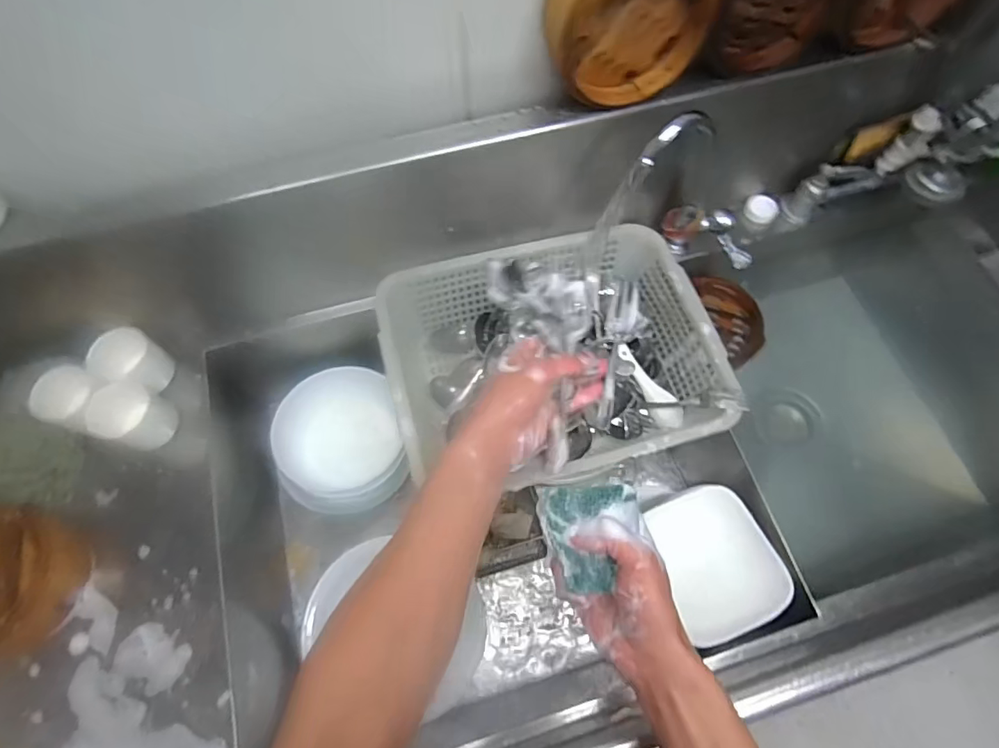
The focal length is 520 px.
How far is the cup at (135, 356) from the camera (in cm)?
62.9
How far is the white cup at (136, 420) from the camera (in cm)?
59.2
